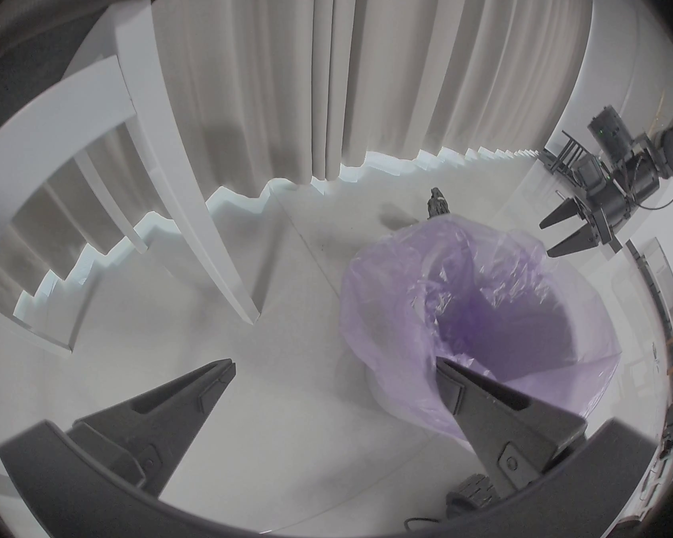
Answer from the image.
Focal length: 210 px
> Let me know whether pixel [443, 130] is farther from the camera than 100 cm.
No.
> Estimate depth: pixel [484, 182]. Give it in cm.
~80.5 cm.
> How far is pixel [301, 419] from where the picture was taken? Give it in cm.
~28.2 cm.
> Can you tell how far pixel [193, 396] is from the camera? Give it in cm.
~5.9 cm.
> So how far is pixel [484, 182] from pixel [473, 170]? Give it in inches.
~4.1 in.
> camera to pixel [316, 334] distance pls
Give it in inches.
~14.4 in.
